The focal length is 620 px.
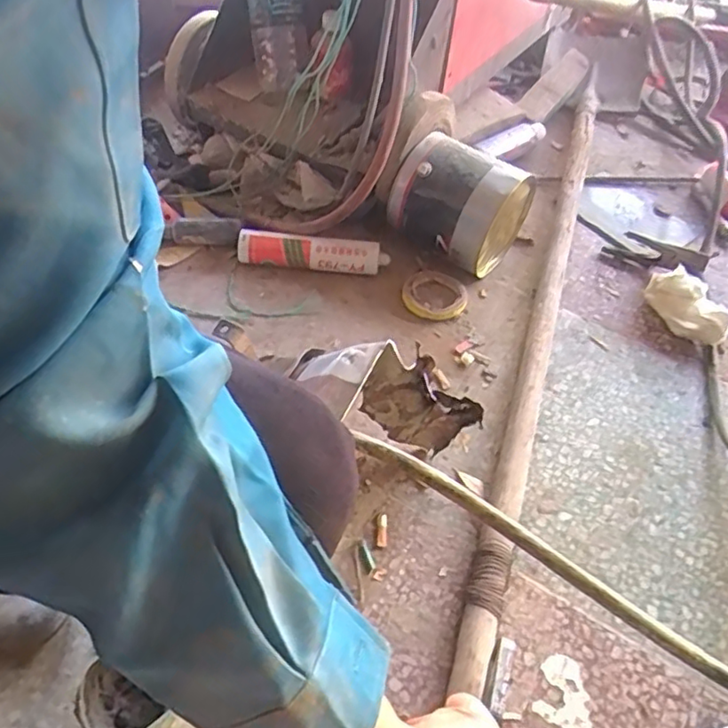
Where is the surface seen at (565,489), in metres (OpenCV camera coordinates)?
(0.235, 0.146, 0.726)

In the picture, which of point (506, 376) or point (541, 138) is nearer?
point (506, 376)

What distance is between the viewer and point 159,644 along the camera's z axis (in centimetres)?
25.8

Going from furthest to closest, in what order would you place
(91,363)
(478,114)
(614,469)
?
(478,114) → (614,469) → (91,363)

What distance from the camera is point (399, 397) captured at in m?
0.700

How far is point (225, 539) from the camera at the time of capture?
0.252 meters

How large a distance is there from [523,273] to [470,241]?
121mm

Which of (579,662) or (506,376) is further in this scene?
(506,376)

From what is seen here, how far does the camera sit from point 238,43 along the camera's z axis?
1.024 metres

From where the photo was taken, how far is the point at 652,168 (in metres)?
1.224

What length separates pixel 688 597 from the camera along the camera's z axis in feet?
2.148

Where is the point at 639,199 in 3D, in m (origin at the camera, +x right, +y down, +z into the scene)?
(0.497, -0.297, 1.124)

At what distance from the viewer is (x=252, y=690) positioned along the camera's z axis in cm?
26.5

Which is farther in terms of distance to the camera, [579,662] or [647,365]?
[647,365]

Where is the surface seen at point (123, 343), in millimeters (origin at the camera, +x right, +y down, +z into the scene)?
(-92, -8, 238)

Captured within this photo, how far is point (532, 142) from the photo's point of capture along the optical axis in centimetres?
118.3

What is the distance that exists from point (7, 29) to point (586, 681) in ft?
2.153

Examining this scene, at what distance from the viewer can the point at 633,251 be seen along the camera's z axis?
997 millimetres

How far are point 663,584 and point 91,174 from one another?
68.0 centimetres

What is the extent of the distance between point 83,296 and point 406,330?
0.673 metres

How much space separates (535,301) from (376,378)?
0.334 meters

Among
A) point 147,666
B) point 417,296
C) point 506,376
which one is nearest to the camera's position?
point 147,666

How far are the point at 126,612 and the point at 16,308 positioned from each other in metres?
0.123
